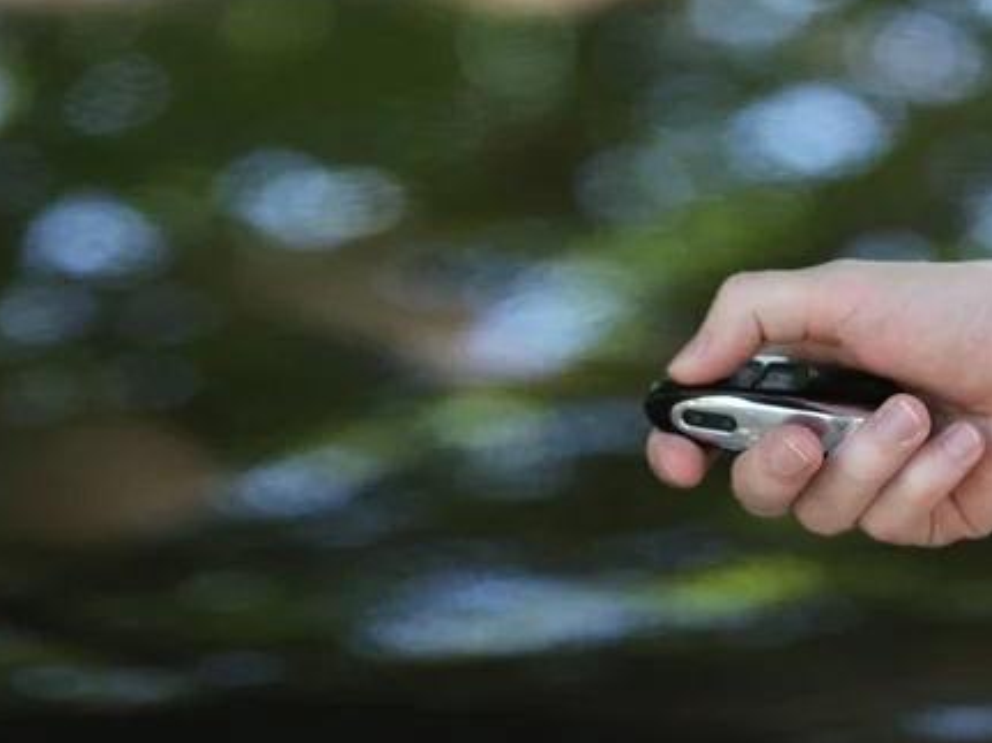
Operator: How long is the car key fob at (767, 403) from one end to the other? No need to be exact.
Robot: about 7 centimetres
Operator: What distance separates the car key fob at (767, 403) from the camera? No need to be exact.
Robot: about 69 centimetres
